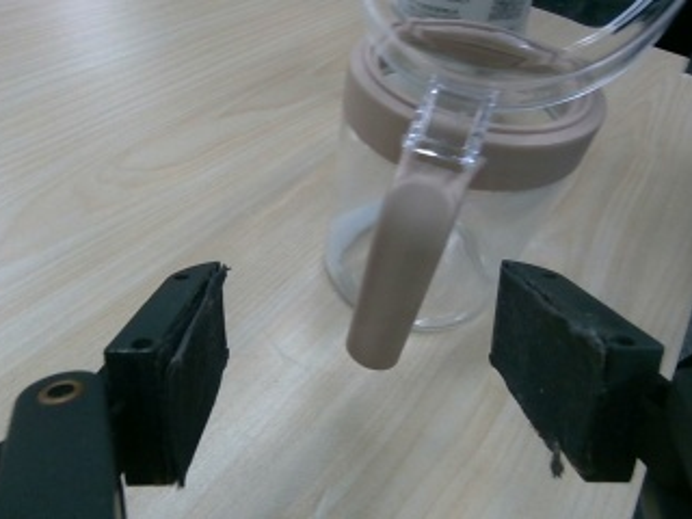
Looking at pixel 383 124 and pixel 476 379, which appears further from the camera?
pixel 476 379

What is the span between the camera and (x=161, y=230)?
211 mm

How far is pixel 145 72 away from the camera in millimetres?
301

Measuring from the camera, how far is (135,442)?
0.07 m

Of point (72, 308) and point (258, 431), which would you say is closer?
point (258, 431)

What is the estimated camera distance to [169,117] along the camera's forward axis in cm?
27.0

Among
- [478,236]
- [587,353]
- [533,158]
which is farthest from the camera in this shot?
[478,236]

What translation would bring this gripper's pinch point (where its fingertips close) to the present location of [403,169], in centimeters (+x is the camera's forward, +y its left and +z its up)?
(0.1, -0.9, 2.9)

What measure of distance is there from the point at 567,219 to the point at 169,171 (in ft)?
0.69

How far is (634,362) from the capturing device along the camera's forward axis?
0.223 feet

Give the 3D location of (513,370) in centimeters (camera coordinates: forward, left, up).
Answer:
(9.5, -3.3, -2.2)

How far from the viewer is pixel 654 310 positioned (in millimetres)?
220

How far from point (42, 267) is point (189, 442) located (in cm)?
15.2

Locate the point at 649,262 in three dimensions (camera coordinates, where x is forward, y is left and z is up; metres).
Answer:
(0.242, -0.153, -0.002)

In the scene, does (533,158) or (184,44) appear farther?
(184,44)

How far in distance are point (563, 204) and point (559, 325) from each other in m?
0.21

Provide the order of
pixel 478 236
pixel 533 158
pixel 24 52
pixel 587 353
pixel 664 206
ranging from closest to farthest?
pixel 587 353
pixel 533 158
pixel 478 236
pixel 664 206
pixel 24 52

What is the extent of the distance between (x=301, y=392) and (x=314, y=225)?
8.6cm

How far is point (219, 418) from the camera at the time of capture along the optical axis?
0.16 meters

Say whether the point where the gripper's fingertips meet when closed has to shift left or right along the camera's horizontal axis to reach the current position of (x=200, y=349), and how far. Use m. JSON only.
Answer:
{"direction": "left", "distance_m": 0.030}

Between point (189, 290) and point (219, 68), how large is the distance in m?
0.28

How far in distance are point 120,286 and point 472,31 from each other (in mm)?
168

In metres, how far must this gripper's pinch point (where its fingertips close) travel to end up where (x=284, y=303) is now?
0.09

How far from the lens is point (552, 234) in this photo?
246 millimetres

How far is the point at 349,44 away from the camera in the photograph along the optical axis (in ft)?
1.21

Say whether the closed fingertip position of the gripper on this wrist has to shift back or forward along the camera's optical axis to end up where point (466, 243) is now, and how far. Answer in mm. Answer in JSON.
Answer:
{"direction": "forward", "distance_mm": 44}

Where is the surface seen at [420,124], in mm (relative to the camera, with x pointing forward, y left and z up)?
(112, -17, 32)
